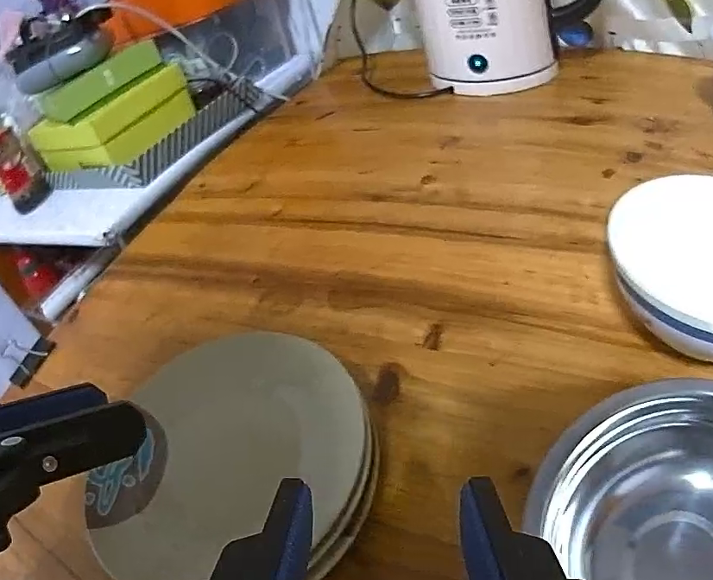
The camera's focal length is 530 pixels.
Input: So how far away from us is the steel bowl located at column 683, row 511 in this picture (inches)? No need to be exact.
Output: 7 in
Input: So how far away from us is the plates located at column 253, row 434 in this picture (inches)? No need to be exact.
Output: 10 in
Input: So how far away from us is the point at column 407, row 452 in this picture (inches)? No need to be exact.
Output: 10 in
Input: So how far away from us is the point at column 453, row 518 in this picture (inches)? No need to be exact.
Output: 8 in
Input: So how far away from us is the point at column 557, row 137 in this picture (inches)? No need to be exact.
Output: 17 in
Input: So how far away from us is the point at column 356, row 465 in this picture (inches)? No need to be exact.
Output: 8 in
